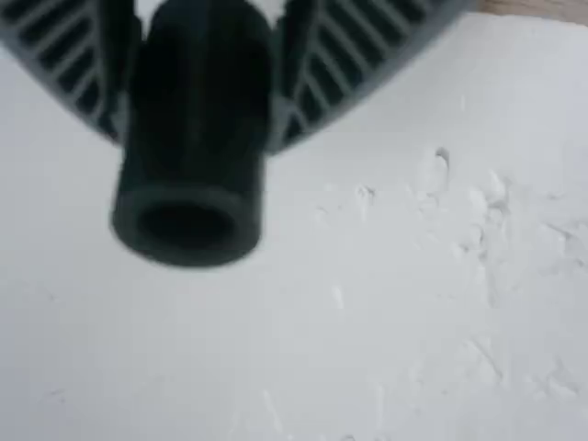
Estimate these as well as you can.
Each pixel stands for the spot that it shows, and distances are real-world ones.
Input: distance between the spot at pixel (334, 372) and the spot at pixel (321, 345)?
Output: 1.8 cm
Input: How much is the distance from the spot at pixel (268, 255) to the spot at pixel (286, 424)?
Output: 9.7 cm
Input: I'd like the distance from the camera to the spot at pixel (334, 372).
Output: 24.0 cm
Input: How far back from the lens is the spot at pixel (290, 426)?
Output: 23.7 cm
